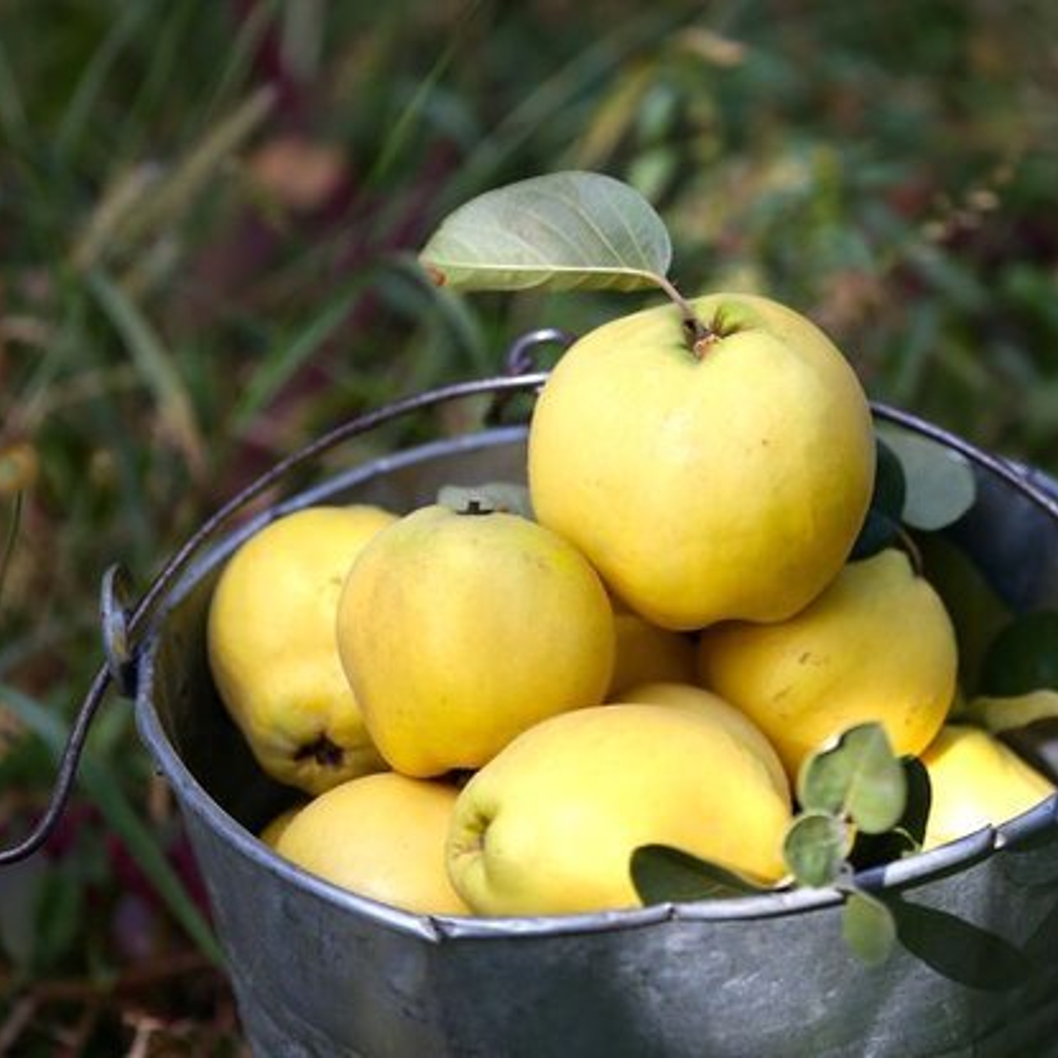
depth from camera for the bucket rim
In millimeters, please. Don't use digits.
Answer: seven hundred twenty-two millimetres
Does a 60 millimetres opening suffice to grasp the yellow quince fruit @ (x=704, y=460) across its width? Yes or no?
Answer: no
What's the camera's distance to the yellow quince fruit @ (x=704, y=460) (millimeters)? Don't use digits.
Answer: seven hundred eighty-four millimetres
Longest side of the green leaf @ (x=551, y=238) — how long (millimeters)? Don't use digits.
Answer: sixty-six millimetres
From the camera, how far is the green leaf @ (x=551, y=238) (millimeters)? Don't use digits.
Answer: eight hundred seventeen millimetres
